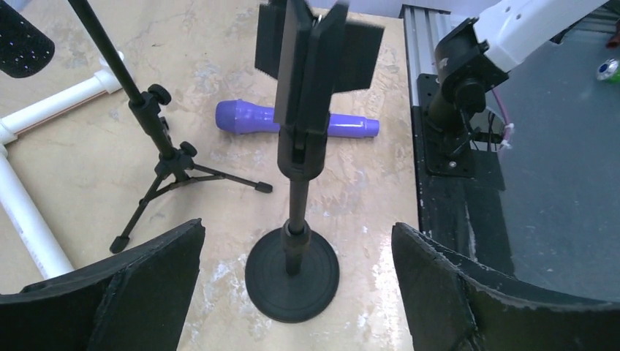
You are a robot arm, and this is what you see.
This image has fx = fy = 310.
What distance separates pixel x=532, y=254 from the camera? That's 39.7 cm.
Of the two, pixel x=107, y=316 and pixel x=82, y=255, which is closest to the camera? Pixel x=107, y=316 is in front.
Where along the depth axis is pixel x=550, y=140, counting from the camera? About 49.3 cm from the camera.
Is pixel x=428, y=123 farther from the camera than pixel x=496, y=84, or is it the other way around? It's pixel x=428, y=123.
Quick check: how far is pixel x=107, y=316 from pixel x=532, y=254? Estimated: 46.3 cm.
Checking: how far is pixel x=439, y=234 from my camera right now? Maybe 40.5 cm.
